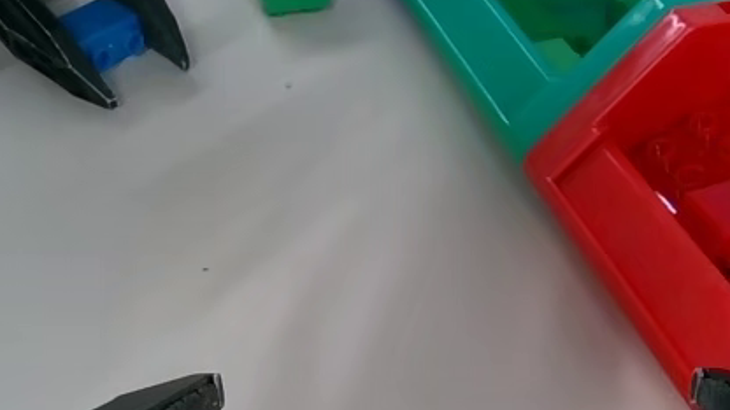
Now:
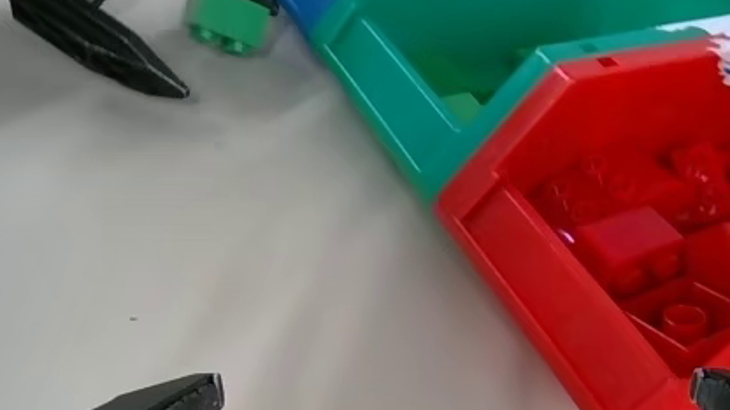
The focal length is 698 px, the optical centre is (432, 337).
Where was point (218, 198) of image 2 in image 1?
[290, 145]
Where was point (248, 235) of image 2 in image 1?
[321, 186]
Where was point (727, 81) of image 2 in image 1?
out of view
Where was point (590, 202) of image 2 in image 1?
[697, 165]
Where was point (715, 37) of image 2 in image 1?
out of view
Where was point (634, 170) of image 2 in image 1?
out of view
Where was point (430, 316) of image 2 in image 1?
[512, 281]
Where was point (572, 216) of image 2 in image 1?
[677, 180]
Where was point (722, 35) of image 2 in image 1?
out of view
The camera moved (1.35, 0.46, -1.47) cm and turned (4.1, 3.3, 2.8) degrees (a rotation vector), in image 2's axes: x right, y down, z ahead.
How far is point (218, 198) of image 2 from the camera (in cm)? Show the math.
In image 1: (290, 145)
Lens distortion: small
With the camera's turn undone = (290, 145) rotated by (-4.1, -3.3, -2.8) degrees = (242, 204)
Shift in x = 242 - 218 = 24 px
Pixels from centre = 242 - 432 = -190 px
Depth = (focal length * move right - pixels from centre * move ahead) / shift = (698 * 1.35 - (-190) * (-1.47)) / 24 = (942.3 - 279.3) / 24 = 663 / 24 = 27.6 cm
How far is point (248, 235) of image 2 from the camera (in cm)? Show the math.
In image 1: (321, 186)
Lens distortion: small
With the camera's turn undone = (321, 186) rotated by (-4.1, -3.3, -2.8) degrees = (275, 243)
Shift in x = 275 - 248 = 27 px
Pixels from centre = 275 - 432 = -157 px
Depth = (focal length * move right - pixels from centre * move ahead) / shift = (698 * 1.35 - (-157) * (-1.47)) / 27 = (942.3 - 230.79) / 27 = 711.51 / 27 = 26.4 cm
